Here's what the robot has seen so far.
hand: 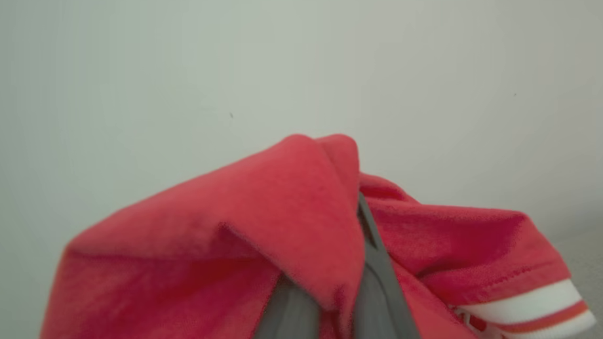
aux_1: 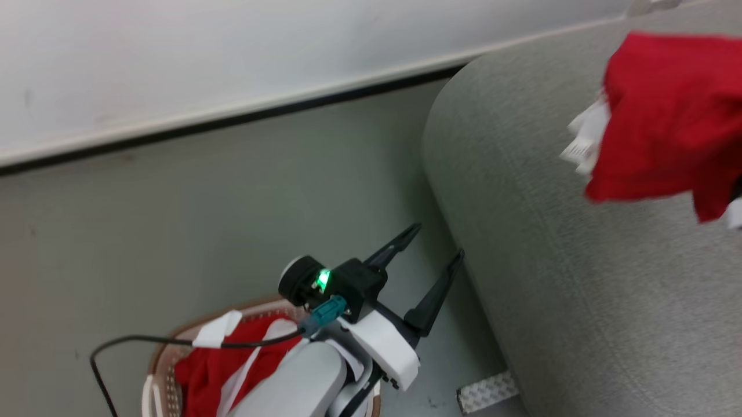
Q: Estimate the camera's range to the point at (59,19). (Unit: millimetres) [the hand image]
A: 500 mm
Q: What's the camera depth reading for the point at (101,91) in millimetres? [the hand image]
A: 530 mm
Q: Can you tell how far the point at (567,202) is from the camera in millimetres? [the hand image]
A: 620 mm
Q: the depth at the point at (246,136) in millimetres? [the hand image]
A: 558 mm
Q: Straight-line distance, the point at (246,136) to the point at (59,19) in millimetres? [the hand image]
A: 307 mm
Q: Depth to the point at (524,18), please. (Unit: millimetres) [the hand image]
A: 514 mm
